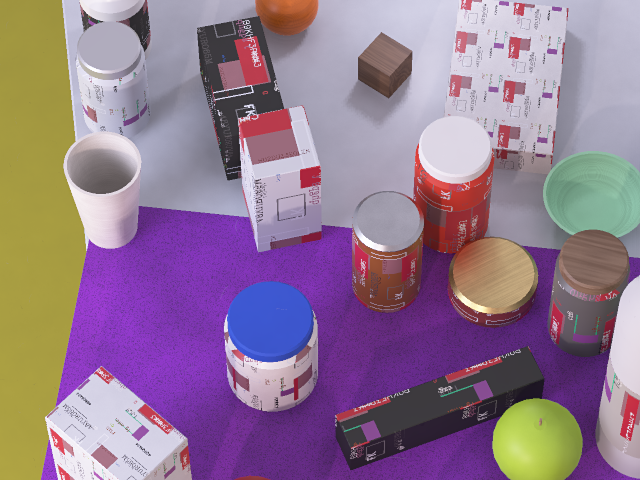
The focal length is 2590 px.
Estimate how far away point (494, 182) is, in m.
2.547
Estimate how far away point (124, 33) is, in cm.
249.5
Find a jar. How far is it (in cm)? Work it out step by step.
Location: (271, 346)
Edges: (225, 346), (317, 346)
Apparent size = 317 - 225 = 92 px
Physical size ≈ 8.4 cm
Distance from the camera = focal length * physical size / apparent size = 2590 * 8.4 / 92 = 236.5 cm
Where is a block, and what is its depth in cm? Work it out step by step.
Location: (385, 65)
Edges: (371, 87), (398, 43)
Apparent size = sqrt((398 - 371)^2 + (87 - 43)^2) = 52 px
Physical size ≈ 5.3 cm
Distance from the camera = focal length * physical size / apparent size = 2590 * 5.3 / 52 = 264.0 cm
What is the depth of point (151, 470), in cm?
221.1
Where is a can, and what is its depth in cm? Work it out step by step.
Location: (387, 251)
Edges: (352, 252), (421, 252)
Apparent size = 421 - 352 = 69 px
Physical size ≈ 6.4 cm
Distance from the camera = focal length * physical size / apparent size = 2590 * 6.4 / 69 = 240.2 cm
